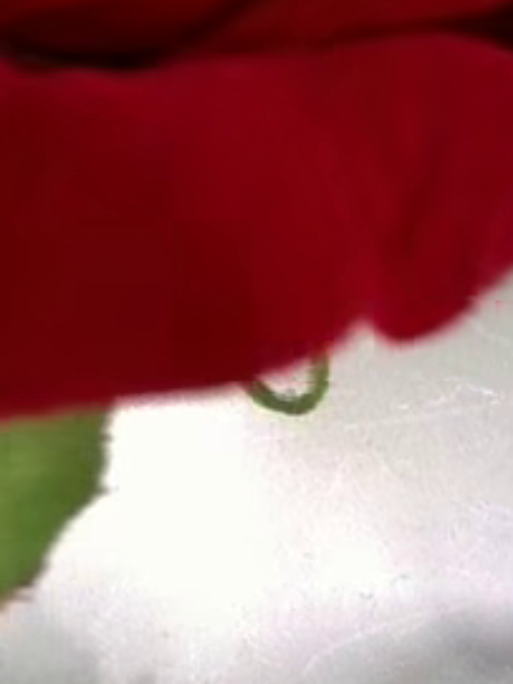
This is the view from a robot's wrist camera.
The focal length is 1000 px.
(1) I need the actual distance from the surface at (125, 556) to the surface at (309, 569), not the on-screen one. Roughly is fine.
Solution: 0.02 metres.
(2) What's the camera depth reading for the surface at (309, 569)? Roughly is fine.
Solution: 0.11 metres.
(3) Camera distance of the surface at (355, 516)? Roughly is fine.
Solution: 0.11 metres.
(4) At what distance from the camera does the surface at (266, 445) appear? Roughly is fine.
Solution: 0.10 metres.
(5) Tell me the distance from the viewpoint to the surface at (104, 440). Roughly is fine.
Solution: 0.10 metres.
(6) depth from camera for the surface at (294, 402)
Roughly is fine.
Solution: 0.10 metres.
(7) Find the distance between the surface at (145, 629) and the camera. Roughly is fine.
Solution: 0.11 metres.
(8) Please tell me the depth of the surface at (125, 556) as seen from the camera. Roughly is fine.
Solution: 0.11 metres.
